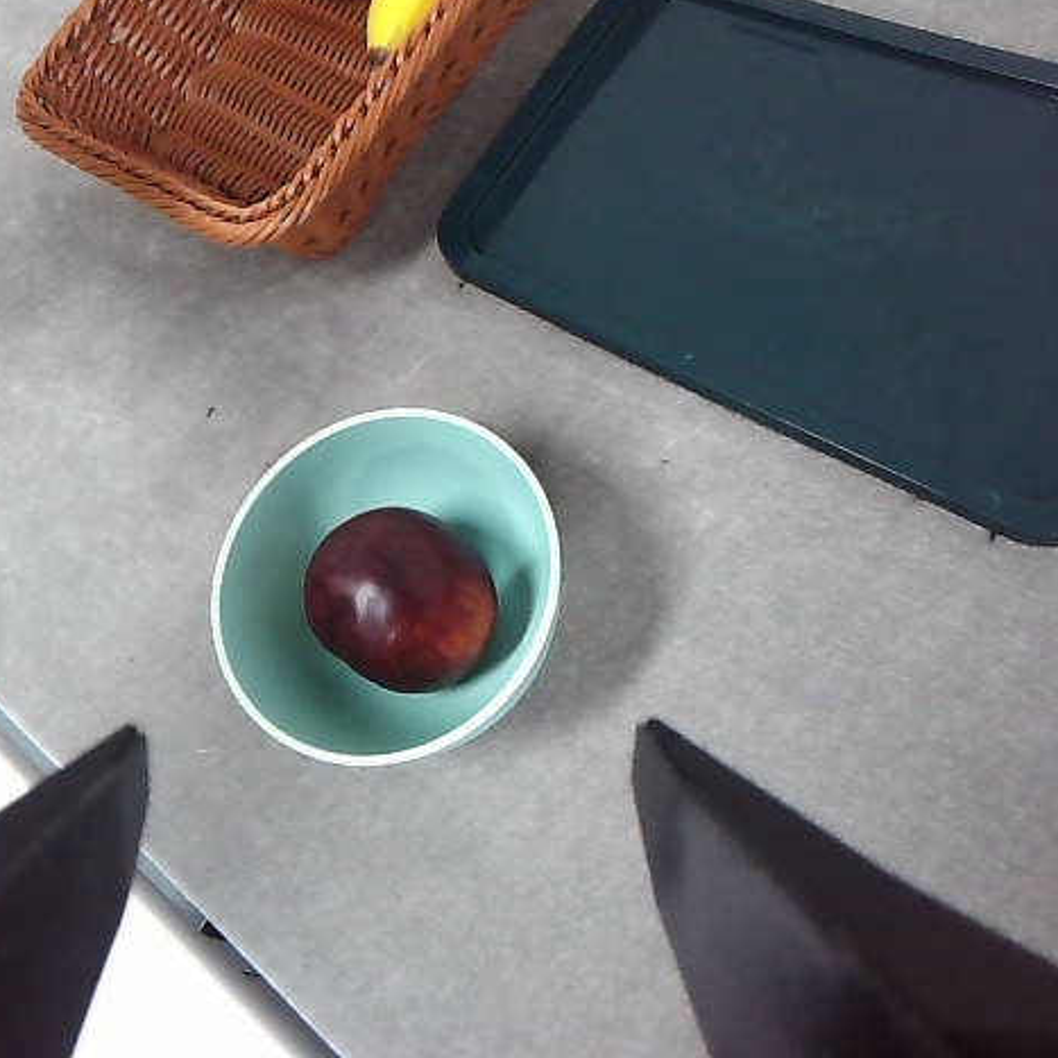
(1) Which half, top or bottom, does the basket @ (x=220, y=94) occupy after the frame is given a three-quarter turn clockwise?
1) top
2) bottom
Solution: 2
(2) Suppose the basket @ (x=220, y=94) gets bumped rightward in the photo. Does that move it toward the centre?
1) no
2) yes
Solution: 2
